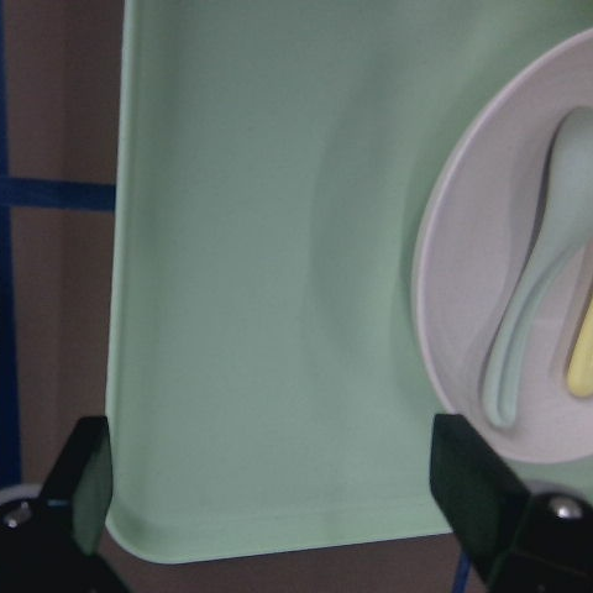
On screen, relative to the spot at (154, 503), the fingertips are higher.
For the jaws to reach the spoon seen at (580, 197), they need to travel 5.3 inches to the right, 2.4 inches up and 3.9 inches forward.
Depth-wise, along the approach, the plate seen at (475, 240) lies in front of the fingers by 4.0 inches.
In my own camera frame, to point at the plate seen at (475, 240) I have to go up.
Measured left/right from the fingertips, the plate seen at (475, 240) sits 3.6 inches to the right.
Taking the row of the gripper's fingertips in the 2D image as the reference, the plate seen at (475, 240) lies above it.
